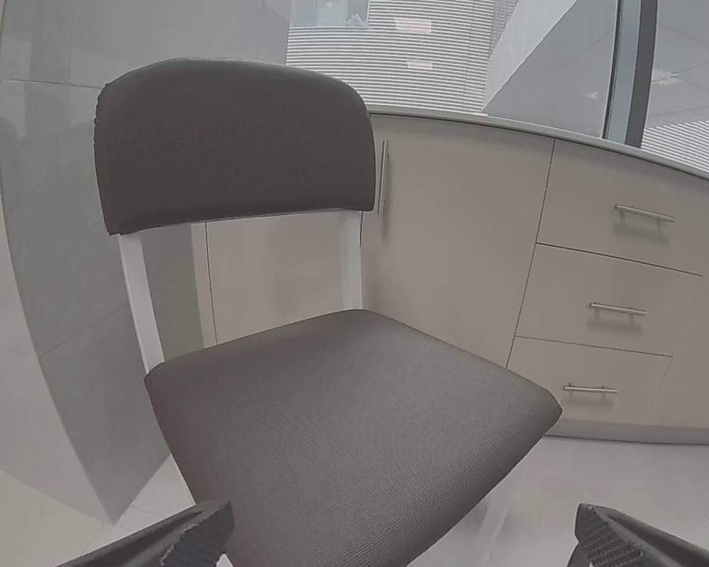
**Question:** Determine the distance from the surface at column 417, row 534 to the surface at column 395, row 130.
**Answer:** approximately 703 mm

**Question:** Determine the distance from the surface at column 329, row 344 to the surface at column 699, row 366.
**Answer:** approximately 978 mm

**Question:** Determine the distance from the surface at column 610, row 338 to the surface at column 493, row 225.
**Answer:** approximately 407 mm

**Question:** What's the distance from my viewpoint to the surface at column 417, row 534?
**Answer:** approximately 217 mm

**Question:** Find the depth of the surface at column 580, row 32.
**Answer:** approximately 996 mm

**Question:** camera to the surface at column 493, row 225 distance pls
**Answer:** approximately 736 mm

